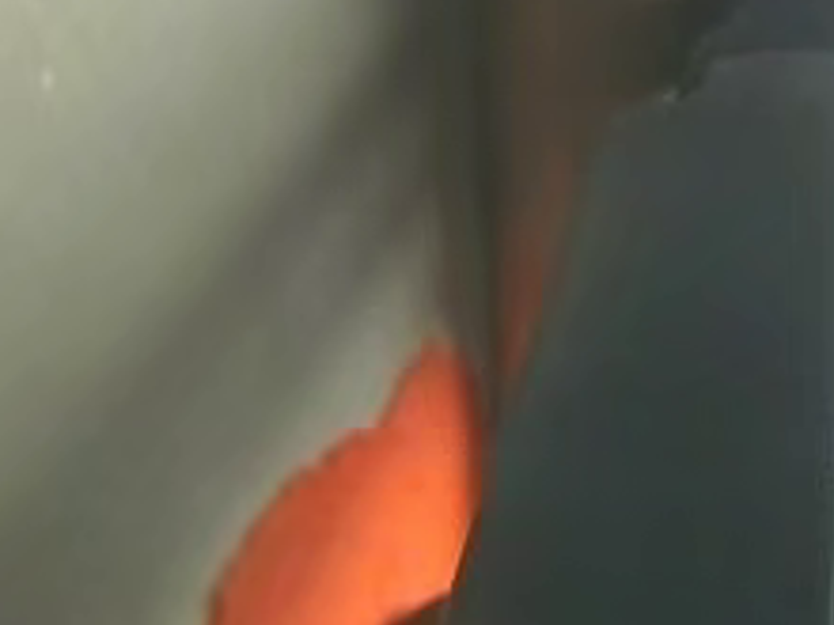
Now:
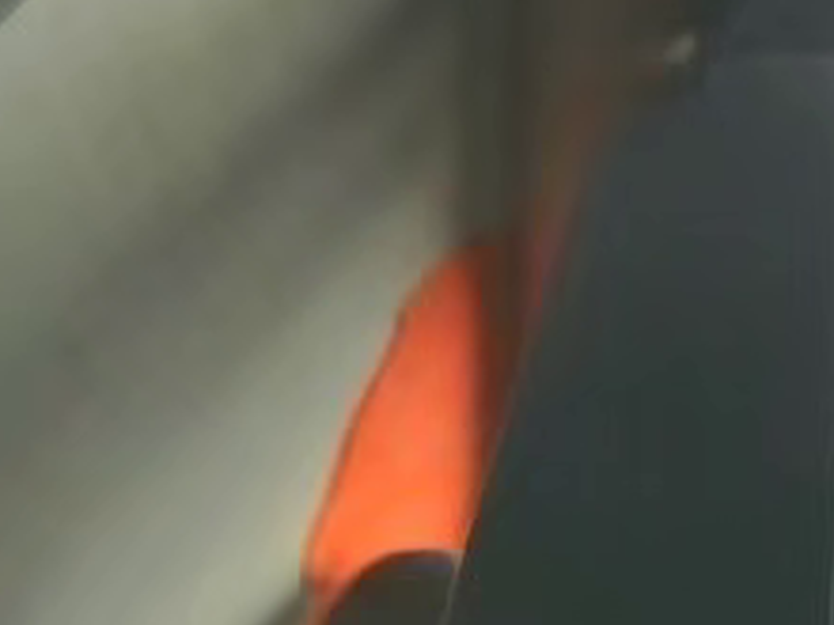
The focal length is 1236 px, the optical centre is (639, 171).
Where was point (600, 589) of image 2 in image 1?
on the gripper
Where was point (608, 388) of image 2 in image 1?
on the gripper
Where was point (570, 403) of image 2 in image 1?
on the gripper
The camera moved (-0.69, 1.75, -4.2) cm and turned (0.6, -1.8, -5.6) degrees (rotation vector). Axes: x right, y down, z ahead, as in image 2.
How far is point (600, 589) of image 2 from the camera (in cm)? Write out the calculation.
In image 1: it moves with the camera, so can't triangulate
Estimated depth ~ 5.9 cm
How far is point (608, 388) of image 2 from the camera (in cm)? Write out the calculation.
In image 1: it moves with the camera, so can't triangulate
Estimated depth ~ 6.6 cm
